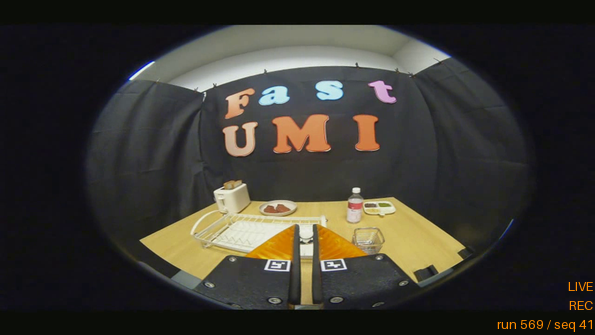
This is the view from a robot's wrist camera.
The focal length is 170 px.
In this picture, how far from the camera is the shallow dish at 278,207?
Looks like 76.2 cm.
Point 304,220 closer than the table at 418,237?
no
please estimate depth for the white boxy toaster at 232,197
Somewhere near 67.9 cm.
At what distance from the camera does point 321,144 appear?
Maybe 75.1 cm.
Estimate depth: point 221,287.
6.3 cm or so.
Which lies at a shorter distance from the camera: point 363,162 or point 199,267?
Looks like point 199,267.
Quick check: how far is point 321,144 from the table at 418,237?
I get 58.0 cm.
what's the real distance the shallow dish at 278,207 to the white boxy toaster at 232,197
It comes to 21.1 cm.
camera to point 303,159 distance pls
I'd estimate 78.9 cm.
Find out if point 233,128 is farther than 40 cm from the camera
yes
